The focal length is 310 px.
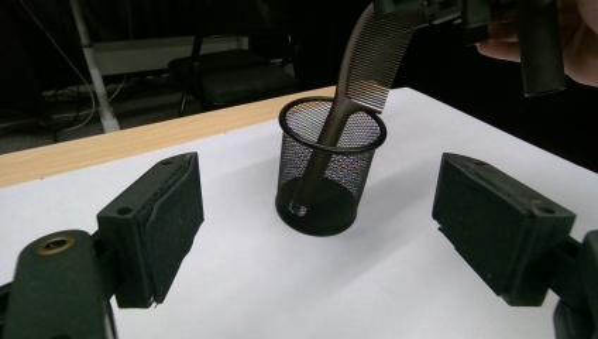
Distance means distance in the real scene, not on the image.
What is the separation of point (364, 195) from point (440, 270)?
0.10 m

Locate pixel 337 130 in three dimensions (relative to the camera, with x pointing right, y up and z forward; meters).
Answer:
(0.035, 0.035, 0.277)

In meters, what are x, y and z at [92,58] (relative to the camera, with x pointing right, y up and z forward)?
(-0.887, 0.476, 1.303)

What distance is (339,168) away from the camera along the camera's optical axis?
0.24 meters

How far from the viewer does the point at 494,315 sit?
238 mm

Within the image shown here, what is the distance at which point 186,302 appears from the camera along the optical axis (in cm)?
22.1

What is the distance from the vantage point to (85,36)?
123.9cm

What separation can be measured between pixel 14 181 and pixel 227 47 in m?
1.40

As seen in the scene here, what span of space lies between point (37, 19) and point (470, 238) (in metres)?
1.72

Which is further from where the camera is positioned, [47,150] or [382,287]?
[47,150]

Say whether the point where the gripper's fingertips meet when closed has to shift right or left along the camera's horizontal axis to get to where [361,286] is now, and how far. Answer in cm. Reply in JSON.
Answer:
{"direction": "right", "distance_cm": 4.1}

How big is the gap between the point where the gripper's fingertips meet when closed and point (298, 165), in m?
0.14

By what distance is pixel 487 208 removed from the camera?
0.08 metres

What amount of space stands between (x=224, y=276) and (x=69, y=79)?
1730 mm

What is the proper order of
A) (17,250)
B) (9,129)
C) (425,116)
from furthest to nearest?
(9,129), (425,116), (17,250)

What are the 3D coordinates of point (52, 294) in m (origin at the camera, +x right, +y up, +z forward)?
(-0.041, -0.021, 0.051)

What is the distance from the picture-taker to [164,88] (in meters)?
1.90

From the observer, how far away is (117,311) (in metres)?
0.21

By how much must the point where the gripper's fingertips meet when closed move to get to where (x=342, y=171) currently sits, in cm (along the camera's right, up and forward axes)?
(2.4, 0.0, 12.8)

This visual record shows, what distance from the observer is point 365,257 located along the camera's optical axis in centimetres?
27.0

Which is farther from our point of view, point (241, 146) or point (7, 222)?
point (241, 146)

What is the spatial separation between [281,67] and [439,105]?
0.86 m

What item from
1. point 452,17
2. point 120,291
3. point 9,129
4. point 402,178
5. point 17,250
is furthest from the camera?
point 9,129

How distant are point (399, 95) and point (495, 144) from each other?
18.9 cm

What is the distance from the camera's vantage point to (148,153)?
0.36m

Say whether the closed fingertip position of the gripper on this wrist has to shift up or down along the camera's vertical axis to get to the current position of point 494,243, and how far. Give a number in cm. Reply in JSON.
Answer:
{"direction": "down", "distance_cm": 1.7}

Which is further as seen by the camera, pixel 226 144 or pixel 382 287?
pixel 226 144
